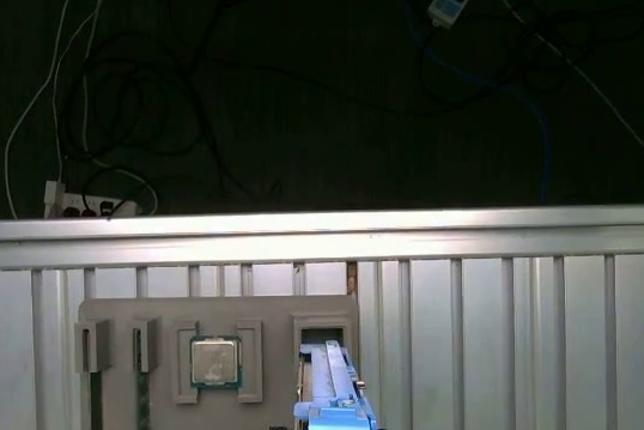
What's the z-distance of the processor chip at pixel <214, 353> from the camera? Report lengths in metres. 0.338 metres
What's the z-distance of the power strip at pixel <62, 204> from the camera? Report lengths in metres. 1.162 metres
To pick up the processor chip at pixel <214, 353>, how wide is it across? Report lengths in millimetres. 34 millimetres
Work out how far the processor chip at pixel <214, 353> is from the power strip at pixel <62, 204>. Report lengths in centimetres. 100.8 centimetres
